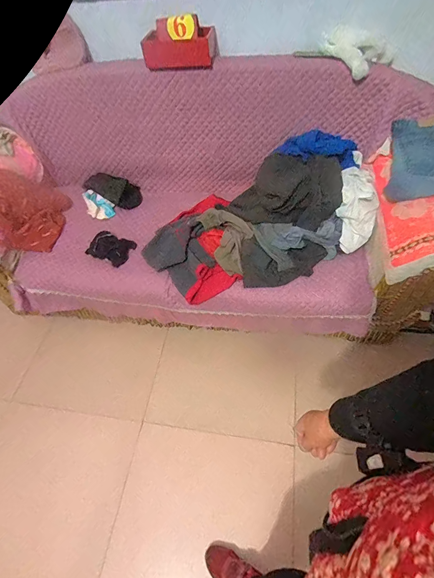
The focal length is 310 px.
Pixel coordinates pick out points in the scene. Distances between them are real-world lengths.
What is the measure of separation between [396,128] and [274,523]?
56.85 inches

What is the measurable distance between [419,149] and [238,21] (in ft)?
2.642

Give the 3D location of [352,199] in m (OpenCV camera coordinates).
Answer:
(0.489, -0.320, 1.129)

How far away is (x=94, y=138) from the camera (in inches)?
55.17

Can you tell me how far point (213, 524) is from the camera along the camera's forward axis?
104.2 centimetres

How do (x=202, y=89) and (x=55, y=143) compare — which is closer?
(x=202, y=89)

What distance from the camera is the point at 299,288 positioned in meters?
1.147

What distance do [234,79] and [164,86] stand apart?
0.905 ft

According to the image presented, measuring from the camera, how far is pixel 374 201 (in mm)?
1120

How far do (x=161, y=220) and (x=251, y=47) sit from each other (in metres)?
0.780

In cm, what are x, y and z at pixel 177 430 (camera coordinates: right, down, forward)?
(-15.5, 55.8, 123.2)

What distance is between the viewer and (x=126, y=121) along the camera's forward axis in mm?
1344

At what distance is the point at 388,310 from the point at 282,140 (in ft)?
2.593

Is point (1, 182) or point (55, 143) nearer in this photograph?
point (1, 182)

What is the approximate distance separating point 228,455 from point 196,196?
1.117 m

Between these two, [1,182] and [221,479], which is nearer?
[221,479]

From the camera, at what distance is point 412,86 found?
1107 millimetres

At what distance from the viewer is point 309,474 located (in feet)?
3.506

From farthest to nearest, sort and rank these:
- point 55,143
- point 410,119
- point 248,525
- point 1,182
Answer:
1. point 55,143
2. point 1,182
3. point 410,119
4. point 248,525

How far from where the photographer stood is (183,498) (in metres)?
1.123

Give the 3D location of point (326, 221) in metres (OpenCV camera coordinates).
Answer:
(0.399, -0.245, 1.142)

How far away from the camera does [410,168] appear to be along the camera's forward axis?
42.99 inches

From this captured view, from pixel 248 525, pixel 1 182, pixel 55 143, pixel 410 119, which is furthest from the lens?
pixel 55 143
